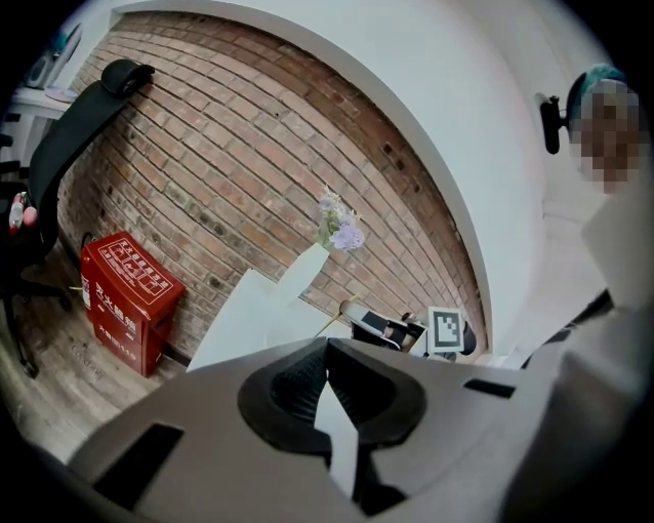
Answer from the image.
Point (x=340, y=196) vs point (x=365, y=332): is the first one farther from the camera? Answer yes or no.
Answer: Yes.
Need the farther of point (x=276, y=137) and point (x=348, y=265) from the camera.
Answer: Point (x=348, y=265).
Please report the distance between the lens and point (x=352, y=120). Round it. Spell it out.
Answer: Forty-one centimetres.
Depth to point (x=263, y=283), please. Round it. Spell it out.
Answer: Forty-eight centimetres.
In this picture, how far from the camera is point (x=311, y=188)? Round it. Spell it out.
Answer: Forty-seven centimetres.
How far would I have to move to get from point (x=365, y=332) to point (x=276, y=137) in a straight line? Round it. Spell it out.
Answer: Fifty-seven centimetres.
